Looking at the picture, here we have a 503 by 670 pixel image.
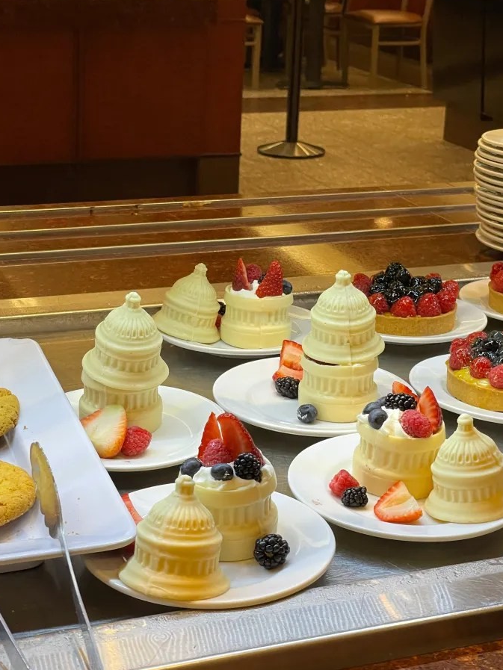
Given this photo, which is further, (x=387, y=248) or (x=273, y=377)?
(x=387, y=248)

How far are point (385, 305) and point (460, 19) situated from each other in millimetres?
3100

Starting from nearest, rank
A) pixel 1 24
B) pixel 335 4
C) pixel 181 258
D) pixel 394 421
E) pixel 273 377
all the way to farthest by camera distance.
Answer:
1. pixel 394 421
2. pixel 273 377
3. pixel 181 258
4. pixel 1 24
5. pixel 335 4

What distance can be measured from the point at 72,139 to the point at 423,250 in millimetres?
967

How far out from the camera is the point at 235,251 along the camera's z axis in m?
1.56

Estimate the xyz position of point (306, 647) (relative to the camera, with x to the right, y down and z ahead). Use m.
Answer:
(0.04, 0.21, 0.73)

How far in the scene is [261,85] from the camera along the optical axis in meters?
3.34

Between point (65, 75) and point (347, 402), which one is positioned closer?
point (347, 402)

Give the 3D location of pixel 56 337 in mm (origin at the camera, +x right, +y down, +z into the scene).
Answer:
(-231, 3, 1264)

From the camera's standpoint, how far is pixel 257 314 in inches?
52.1

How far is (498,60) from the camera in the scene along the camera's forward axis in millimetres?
4361

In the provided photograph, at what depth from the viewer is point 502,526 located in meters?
0.91

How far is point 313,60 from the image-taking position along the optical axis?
3.66 metres

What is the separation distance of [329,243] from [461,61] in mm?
2976

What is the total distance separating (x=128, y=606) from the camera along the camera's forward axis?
78 cm

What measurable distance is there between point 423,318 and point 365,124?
2916 mm

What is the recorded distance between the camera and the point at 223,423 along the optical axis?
0.87 m

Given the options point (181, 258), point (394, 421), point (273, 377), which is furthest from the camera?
point (181, 258)

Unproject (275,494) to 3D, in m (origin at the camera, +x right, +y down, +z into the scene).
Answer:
(0.02, 0.14, 0.94)

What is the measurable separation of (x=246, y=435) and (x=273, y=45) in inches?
100

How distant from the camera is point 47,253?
1.48 m

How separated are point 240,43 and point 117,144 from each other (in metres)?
0.40

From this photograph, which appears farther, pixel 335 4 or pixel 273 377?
pixel 335 4
